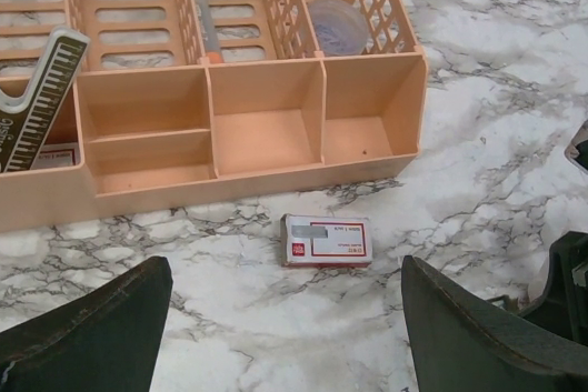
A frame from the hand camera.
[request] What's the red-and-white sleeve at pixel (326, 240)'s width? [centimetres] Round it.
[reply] 4 centimetres wide.
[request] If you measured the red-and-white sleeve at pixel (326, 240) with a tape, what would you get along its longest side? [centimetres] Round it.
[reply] 7 centimetres or so.
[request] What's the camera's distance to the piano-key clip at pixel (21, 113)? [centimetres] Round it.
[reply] I'd estimate 28 centimetres.
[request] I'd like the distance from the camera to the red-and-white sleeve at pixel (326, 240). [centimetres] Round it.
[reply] The camera is 37 centimetres from the red-and-white sleeve at pixel (326, 240).
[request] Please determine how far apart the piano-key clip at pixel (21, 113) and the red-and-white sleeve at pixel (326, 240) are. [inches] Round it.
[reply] Around 9 inches.
